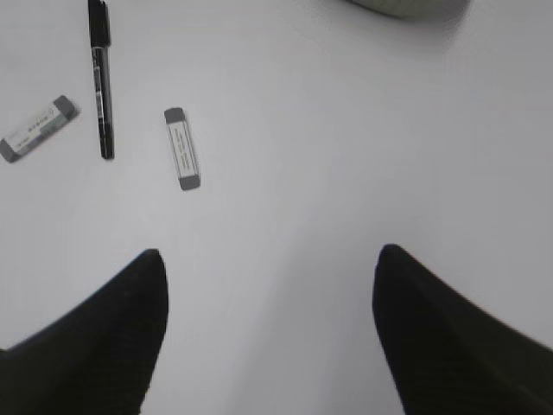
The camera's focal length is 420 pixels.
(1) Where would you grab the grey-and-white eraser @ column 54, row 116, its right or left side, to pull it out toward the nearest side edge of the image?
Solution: left
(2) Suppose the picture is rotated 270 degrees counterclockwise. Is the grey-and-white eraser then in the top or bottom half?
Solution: top
